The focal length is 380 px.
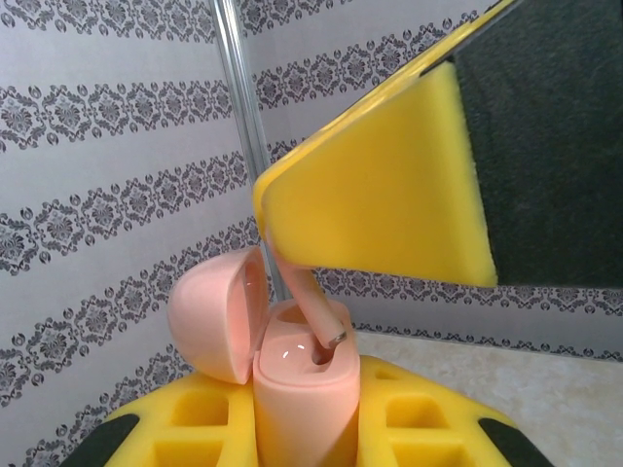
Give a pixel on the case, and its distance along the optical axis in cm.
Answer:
(296, 389), 6.3 cm

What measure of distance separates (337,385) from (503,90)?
0.171 ft

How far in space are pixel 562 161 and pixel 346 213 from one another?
0.033m

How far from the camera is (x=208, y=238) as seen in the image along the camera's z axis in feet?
2.285

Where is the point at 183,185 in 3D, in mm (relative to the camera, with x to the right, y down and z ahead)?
(-206, -87, 649)

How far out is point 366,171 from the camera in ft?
0.201

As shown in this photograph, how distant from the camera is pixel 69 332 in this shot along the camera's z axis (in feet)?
1.595

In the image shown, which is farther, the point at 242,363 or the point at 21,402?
the point at 21,402

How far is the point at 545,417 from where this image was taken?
475mm

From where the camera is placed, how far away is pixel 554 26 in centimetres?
5.3

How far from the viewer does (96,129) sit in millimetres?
521

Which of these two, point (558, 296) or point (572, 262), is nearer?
point (572, 262)

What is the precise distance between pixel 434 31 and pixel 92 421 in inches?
28.86

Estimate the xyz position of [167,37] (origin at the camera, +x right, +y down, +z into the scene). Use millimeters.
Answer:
(-224, -326, 622)

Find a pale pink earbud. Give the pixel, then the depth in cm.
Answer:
(311, 309), 7.9 cm

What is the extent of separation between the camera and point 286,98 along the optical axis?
2.360 feet

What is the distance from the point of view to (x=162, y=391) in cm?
7.0

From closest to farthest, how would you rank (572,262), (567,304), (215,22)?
(572,262) → (567,304) → (215,22)

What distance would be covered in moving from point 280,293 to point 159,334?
0.318 m
